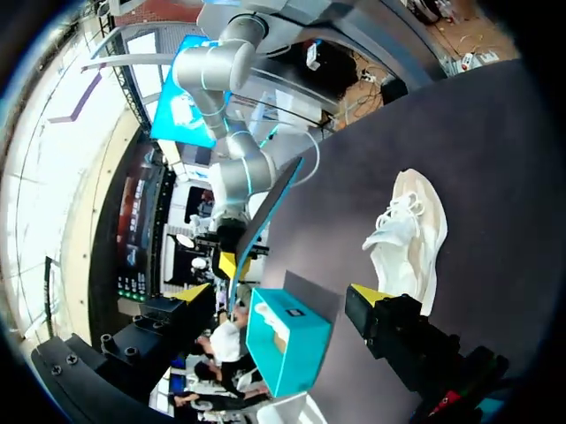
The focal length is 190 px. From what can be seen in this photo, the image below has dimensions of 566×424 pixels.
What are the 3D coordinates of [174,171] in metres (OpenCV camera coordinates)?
(-3.950, -1.657, 6.010)

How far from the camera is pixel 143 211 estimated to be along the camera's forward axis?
5.258 metres

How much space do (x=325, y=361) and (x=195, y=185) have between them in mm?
7110

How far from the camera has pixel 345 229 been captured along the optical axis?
1.695 ft

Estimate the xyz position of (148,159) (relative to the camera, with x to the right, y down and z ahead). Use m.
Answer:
(-4.717, -2.023, 5.191)

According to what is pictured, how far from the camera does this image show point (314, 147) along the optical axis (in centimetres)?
76.1

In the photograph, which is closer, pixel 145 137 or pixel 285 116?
pixel 285 116

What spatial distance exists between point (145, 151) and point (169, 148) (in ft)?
3.714

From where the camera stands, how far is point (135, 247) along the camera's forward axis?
201.39 inches

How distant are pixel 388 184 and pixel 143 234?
709.2 cm

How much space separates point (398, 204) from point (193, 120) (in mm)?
1662

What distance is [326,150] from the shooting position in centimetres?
67.0

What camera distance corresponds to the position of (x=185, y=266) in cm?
616.5

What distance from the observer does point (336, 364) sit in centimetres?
39.8

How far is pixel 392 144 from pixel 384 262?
0.991 ft

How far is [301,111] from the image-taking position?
1820 mm

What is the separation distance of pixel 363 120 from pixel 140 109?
631.0 cm

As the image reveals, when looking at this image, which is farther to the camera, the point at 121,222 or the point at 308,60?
the point at 121,222

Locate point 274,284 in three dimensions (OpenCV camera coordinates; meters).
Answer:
(-0.033, 0.342, 0.892)

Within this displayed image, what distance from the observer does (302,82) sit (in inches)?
61.92

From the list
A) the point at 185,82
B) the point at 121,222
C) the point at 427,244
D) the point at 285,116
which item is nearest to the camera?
the point at 427,244

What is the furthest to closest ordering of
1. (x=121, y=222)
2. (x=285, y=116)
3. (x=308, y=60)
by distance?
(x=121, y=222) → (x=285, y=116) → (x=308, y=60)
